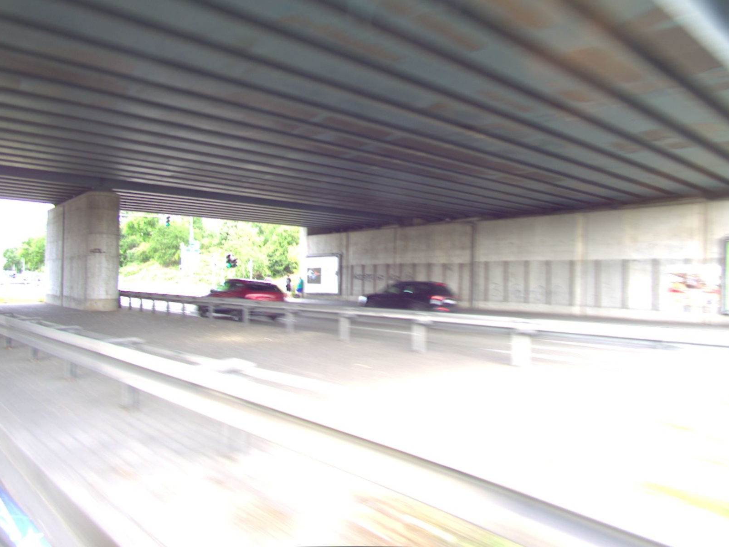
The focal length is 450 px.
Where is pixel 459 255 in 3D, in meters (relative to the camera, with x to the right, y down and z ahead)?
(5.09, -0.96, 24.49)

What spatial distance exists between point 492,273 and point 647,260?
22.3ft

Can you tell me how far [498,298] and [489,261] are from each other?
6.06ft

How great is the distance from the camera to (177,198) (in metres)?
21.3

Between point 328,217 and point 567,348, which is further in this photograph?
point 328,217

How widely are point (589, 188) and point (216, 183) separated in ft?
47.2

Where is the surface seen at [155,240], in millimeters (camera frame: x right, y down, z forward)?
(-35626, -5399, 76725)

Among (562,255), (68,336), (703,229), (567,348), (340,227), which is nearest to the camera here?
(68,336)

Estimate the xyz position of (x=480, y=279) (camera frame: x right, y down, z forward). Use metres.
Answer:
(6.00, 0.29, 23.57)

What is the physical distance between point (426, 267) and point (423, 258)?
561 mm

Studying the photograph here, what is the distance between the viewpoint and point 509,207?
71.4ft

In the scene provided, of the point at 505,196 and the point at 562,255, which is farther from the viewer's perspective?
the point at 562,255

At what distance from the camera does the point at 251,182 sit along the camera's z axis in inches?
694

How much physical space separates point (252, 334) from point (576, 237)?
51.3 ft

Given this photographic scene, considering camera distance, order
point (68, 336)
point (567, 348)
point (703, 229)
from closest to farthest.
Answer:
point (68, 336) < point (567, 348) < point (703, 229)

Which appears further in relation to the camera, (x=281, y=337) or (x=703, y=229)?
(x=703, y=229)

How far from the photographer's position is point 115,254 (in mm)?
18423

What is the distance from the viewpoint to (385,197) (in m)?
19.8

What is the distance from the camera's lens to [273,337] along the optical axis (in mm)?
10316

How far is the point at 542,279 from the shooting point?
21.3 meters

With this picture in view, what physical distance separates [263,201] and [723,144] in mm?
18282

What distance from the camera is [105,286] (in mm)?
18072

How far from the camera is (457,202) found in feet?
67.7
